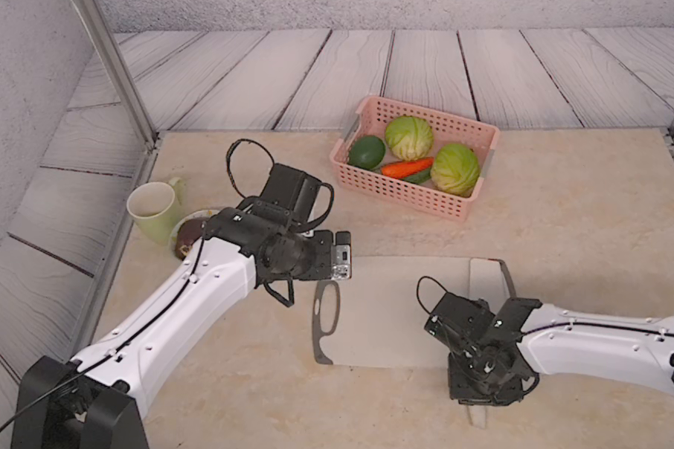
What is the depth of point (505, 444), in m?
0.821
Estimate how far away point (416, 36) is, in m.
1.089
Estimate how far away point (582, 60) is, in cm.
113.6
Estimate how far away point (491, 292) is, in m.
0.978
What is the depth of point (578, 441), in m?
0.825
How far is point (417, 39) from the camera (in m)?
1.093
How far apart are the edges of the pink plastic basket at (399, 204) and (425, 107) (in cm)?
23.0
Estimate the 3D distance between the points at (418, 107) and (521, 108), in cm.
22.7
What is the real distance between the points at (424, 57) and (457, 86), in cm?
10.6
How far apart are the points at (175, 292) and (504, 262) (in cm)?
65.6
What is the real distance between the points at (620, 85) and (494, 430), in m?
0.745
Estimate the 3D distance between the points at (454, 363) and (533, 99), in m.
0.637
